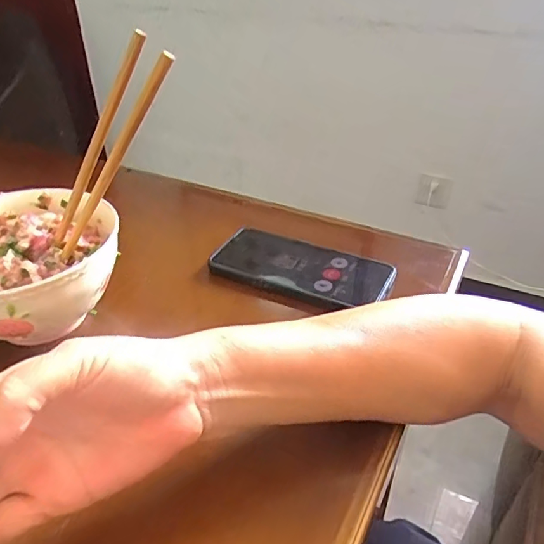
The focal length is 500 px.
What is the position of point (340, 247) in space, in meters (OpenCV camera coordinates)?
(0.068, -0.024, 0.493)

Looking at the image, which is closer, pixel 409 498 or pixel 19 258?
pixel 19 258

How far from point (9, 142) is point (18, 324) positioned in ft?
5.23

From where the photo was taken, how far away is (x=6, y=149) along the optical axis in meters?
1.71

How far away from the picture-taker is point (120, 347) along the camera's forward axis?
24.3 cm

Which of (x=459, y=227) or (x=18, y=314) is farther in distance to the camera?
(x=459, y=227)

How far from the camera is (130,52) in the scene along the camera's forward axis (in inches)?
12.04

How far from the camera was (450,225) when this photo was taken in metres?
1.53

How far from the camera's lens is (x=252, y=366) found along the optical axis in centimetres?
27.8

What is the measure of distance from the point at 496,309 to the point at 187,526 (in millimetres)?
253

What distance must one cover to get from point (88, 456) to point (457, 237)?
154.0 centimetres

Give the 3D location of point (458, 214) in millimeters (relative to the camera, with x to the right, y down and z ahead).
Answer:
(563, -174, 1510)

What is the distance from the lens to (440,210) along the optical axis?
146.1cm

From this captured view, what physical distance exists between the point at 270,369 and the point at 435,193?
1.23 meters

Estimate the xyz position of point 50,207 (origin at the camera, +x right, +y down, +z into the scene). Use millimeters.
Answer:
(-195, -57, 440)

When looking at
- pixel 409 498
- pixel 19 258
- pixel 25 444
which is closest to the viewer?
pixel 25 444

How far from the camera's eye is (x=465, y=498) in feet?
3.37

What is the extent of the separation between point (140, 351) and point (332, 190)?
3.963 ft

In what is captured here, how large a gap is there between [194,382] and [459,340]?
0.17m

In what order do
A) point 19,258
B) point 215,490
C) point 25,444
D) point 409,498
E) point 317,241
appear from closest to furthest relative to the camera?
point 25,444 < point 215,490 < point 19,258 < point 317,241 < point 409,498

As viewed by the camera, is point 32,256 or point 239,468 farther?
point 32,256

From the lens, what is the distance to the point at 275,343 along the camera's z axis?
0.29 metres

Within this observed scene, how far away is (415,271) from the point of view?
47.2 centimetres
